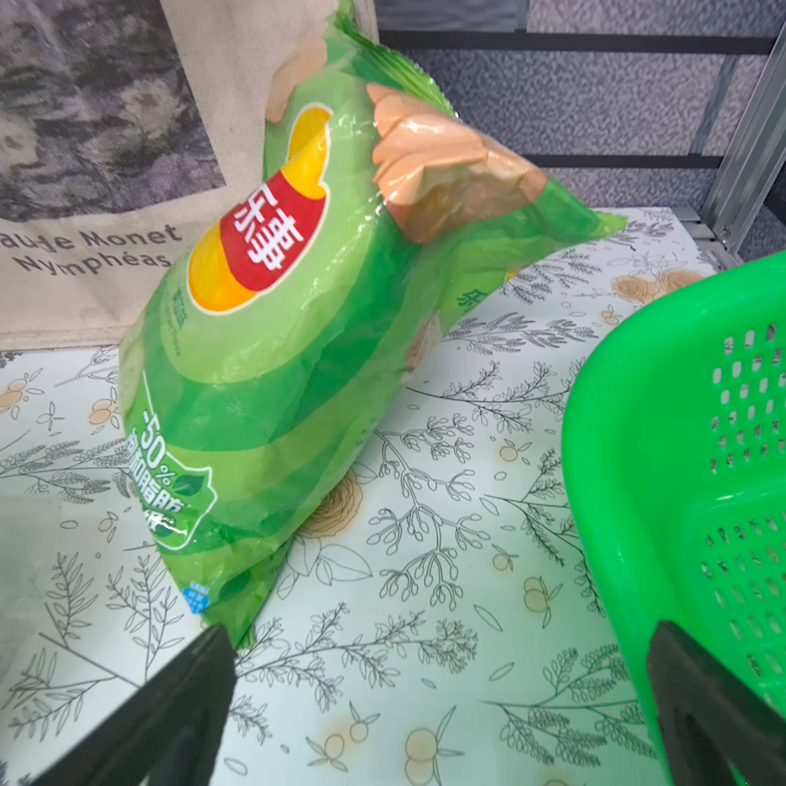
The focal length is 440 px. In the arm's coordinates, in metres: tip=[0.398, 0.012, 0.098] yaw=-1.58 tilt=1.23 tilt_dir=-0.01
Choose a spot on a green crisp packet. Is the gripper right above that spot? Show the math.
Green crisp packet: pixel (304, 367)
Where the gripper would land: (436, 726)
Error right in the picture ≈ -0.044 m
Error up in the picture ≈ 0.075 m
Picture right, in the arm's axes = (cos(yaw), sin(yaw)) = (cos(-1.58), sin(-1.58)) = (-0.009, -1.000)
Picture up, in the arm's axes = (-sin(yaw), cos(yaw)) = (1.000, -0.009)
Move = error right × picture right + error up × picture up = -0.044 × (-0.009, -1.000) + 0.075 × (1.000, -0.009) = (0.075, 0.043) m
New position = tip + move = (0.398, 0.012) + (0.075, 0.043) = (0.473, 0.055) m
Length of the move = √(0.075² + 0.043²) = 0.086 m
Lined up (within 0.02 m)? 0.086 ≥ 0.02, so no
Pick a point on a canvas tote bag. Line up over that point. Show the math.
Canvas tote bag: pixel (3, 285)
Where the gripper would land: (436, 726)
Error right in the picture ≈ -0.256 m
Error up in the picture ≈ 0.190 m
Picture right, in the arm's axes = (cos(yaw), sin(yaw)) = (cos(-1.58), sin(-1.58)) = (-0.009, -1.000)
Picture up, in the arm's axes = (-sin(yaw), cos(yaw)) = (1.000, -0.009)
Move = error right × picture right + error up × picture up = -0.256 × (-0.009, -1.000) + 0.190 × (1.000, -0.009) = (0.192, 0.254) m
New position = tip + move = (0.398, 0.012) + (0.192, 0.254) = (0.590, 0.266) m
Length of the move = √(0.192² + 0.254²) = 0.318 m
Lined up already (within 0.02 m)? 0.318 ≥ 0.02, so no
